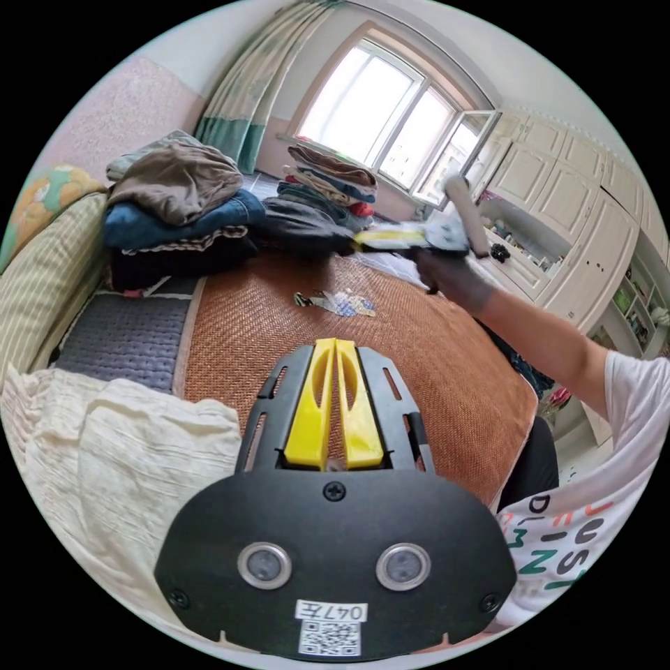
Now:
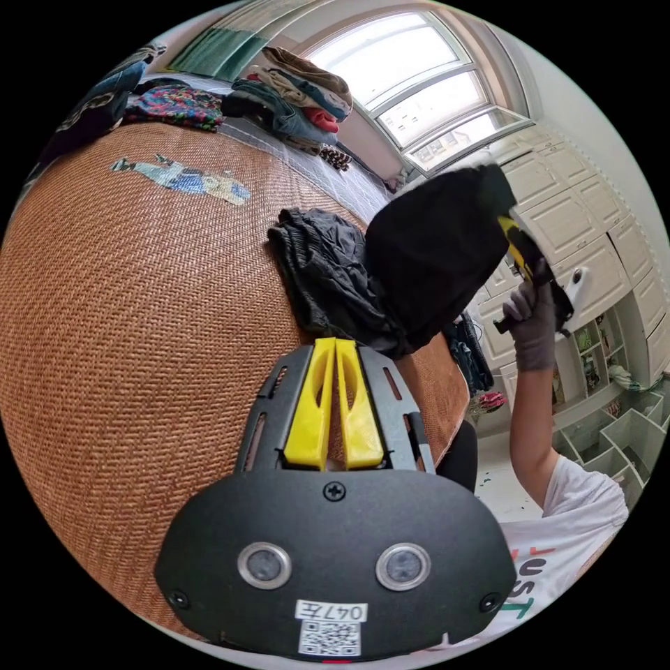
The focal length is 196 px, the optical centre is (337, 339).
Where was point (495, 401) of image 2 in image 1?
[564, 396]
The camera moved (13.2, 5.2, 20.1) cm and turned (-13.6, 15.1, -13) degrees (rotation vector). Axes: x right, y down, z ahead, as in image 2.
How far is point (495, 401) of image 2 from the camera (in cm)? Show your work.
Match in image 1: (564, 396)
Lens distortion: too large to triangulate
Depth by eye ≈ 120.4 cm
